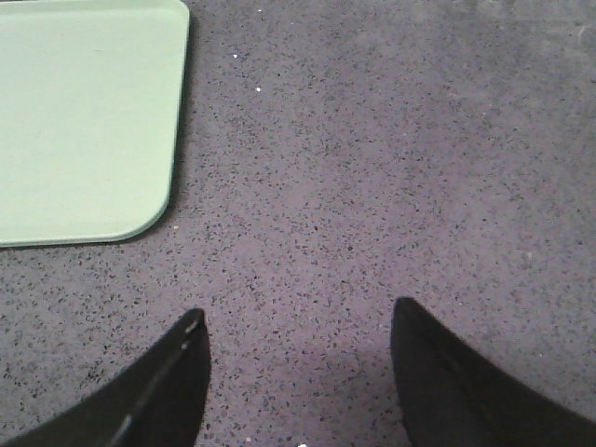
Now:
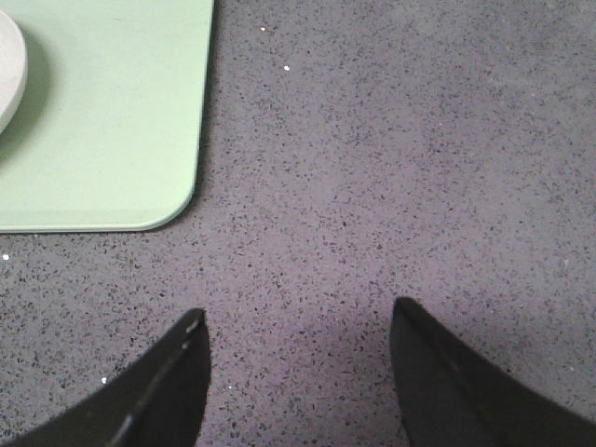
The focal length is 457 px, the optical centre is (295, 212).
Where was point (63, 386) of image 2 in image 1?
[35, 395]
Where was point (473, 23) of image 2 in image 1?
[431, 45]
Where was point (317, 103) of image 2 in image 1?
[287, 120]
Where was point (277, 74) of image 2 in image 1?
[249, 94]
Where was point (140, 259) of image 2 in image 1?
[114, 269]
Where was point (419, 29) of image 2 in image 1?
[382, 52]
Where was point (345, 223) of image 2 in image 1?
[316, 228]
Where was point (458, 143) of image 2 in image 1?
[422, 151]
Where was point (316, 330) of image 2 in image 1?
[289, 329]
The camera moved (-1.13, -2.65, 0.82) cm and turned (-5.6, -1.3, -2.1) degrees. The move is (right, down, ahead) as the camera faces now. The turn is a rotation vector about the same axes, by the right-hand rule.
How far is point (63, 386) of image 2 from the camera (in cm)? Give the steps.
Match in image 1: (35, 395)
Lens distortion: small
Corrected for the turn = (35, 395) rotated by (5.6, 1.3, 2.1) degrees = (51, 334)
Disparity in y = 334 - 386 = -52 px
Pixels from centre = 334 - 212 = 122 px
Depth = (focal length * move down - pixels from centre * move ahead) / disparity = (457 * (-2.65) - 122 * 0.82) / (-52) = (-1211.05 - 100.04) / (-52) = -1311.09 / (-52) = 25.2 cm
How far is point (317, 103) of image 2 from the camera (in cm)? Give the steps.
Match in image 1: (287, 120)
Lens distortion: small
Corrected for the turn = (287, 120) rotated by (5.6, 1.3, 2.1) degrees = (302, 72)
Disparity in y = 72 - 103 = -31 px
Pixels from centre = 72 - 212 = -140 px
Depth = (focal length * move down - pixels from centre * move ahead) / disparity = (457 * (-2.65) - (-140) * 0.82) / (-31) = (-1211.05 - (-114.8)) / (-31) = -1096.25 / (-31) = 35.4 cm
